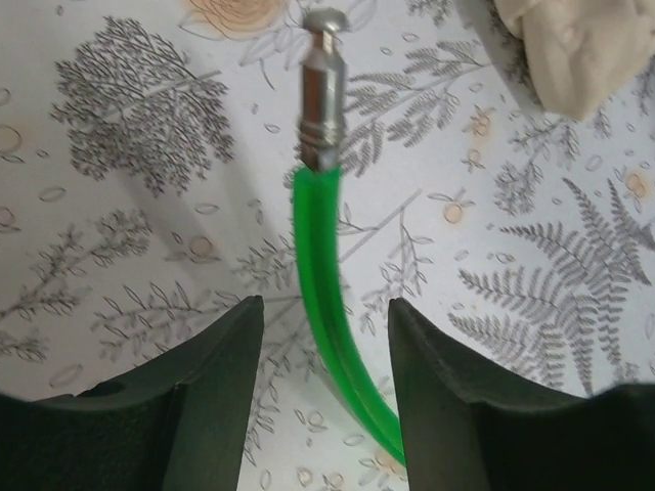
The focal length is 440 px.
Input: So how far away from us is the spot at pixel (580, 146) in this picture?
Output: 21.2 centimeters.
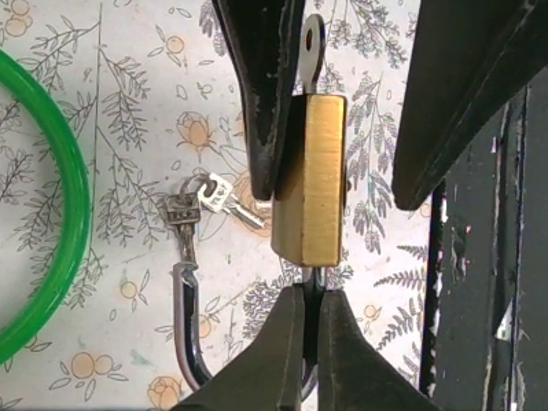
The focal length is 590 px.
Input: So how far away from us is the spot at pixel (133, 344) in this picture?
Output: 30.8 centimeters.
